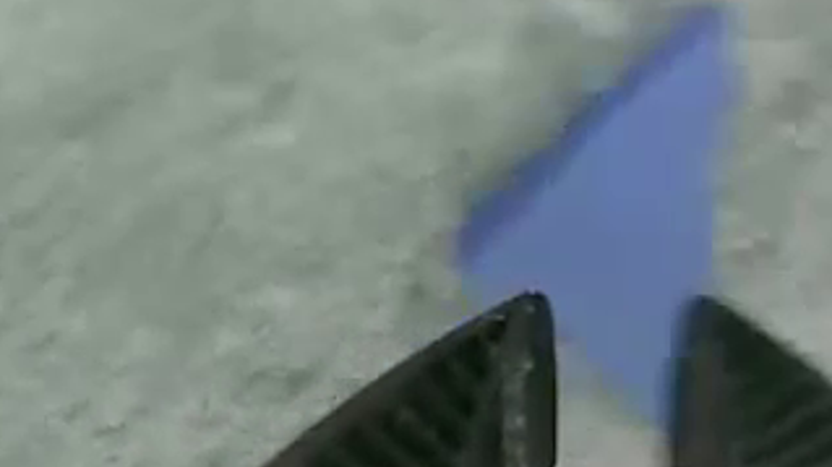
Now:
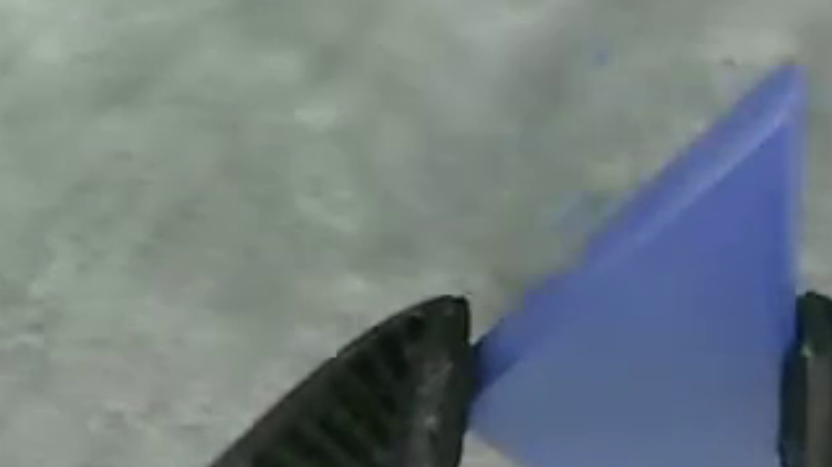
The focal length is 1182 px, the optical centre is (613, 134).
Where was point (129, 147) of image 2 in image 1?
[93, 170]
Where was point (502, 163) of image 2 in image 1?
[422, 187]
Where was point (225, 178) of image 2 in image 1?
[178, 198]
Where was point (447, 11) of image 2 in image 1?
[391, 59]
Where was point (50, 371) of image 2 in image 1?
out of view
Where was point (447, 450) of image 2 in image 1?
on the gripper
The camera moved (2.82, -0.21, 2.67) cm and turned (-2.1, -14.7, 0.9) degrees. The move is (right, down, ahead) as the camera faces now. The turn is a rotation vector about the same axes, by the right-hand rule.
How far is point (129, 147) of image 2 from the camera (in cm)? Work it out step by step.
Match in image 1: (93, 170)
Lens distortion: small
With the camera's turn undone = (93, 170) rotated by (2.1, 14.7, -0.9) degrees = (425, 131)
Disparity in x = 425 - 129 = 296 px
Pixels from centre = 425 - 613 = -188 px
Depth = (focal length × move right - pixels from centre × move ahead) / disparity = (1182 × 2.82 - (-188) × 2.67) / 296 = (3333.24 - (-501.96)) / 296 = 3835.2 / 296 = 13.0 cm
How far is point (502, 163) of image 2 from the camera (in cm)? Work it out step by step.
Match in image 1: (422, 187)
Lens distortion: small
With the camera's turn undone = (422, 187) rotated by (2.1, 14.7, -0.9) degrees = (728, 144)
Disparity in x = 728 - 502 = 226 px
Pixels from centre = 728 - 613 = 115 px
Depth = (focal length × move right - pixels from centre × move ahead) / disparity = (1182 × 2.82 - 115 × 2.67) / 226 = (3333.24 - 307.05) / 226 = 3026.19 / 226 = 13.4 cm
